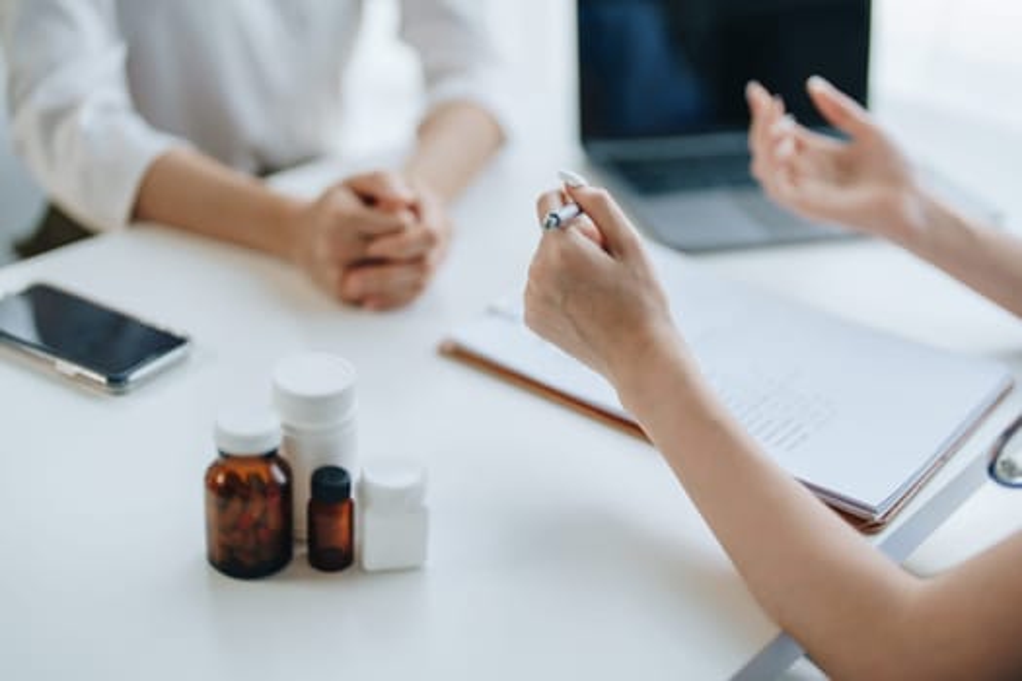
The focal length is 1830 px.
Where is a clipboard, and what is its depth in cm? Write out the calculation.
Position in the image: (822, 368)
Edges: (456, 329), (978, 423)
Apparent span = sqrt((978 - 456)**2 + (423 - 329)**2) = 530 px
True span ~ 31.0 cm
Depth = focal length * true span / apparent span = 1830 * 31.0 / 530 = 107.0 cm
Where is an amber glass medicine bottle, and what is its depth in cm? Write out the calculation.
Position in the image: (248, 497)
Edges: (248, 411), (250, 578)
Apparent span = sqrt((250 - 248)**2 + (578 - 411)**2) = 167 px
True span ~ 8.3 cm
Depth = focal length * true span / apparent span = 1830 * 8.3 / 167 = 91.0 cm
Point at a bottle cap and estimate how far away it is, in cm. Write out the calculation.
Position in the image: (314, 390)
Edges: (273, 388), (353, 390)
Apparent span = sqrt((353 - 273)**2 + (390 - 388)**2) = 80 px
True span ~ 4.0 cm
Depth = focal length * true span / apparent span = 1830 * 4.0 / 80 = 91.5 cm
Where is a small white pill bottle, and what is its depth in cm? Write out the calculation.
Position in the image: (316, 419)
Edges: (304, 537), (318, 353)
Apparent span = sqrt((318 - 304)**2 + (537 - 353)**2) = 185 px
True span ~ 9.3 cm
Depth = focal length * true span / apparent span = 1830 * 9.3 / 185 = 92.0 cm
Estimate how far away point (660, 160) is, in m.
1.382
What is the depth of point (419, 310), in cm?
117.0
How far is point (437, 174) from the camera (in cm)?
131.2
